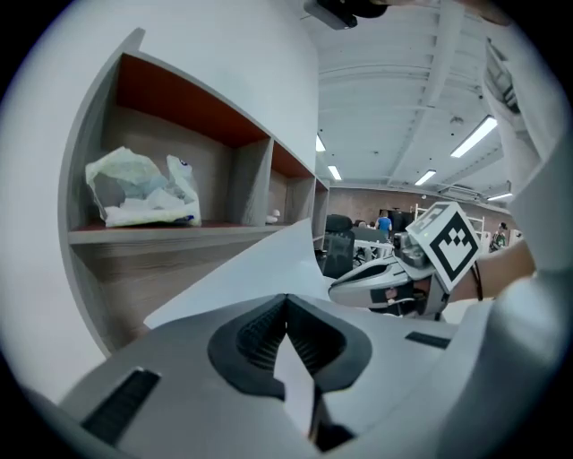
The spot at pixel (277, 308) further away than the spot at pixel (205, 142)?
No.
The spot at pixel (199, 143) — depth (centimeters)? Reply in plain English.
Maybe 25.3 cm.
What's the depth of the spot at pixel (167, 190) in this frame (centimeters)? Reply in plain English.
I'd say 13.3 cm.
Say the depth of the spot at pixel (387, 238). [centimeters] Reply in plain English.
It's 224.7 cm away.
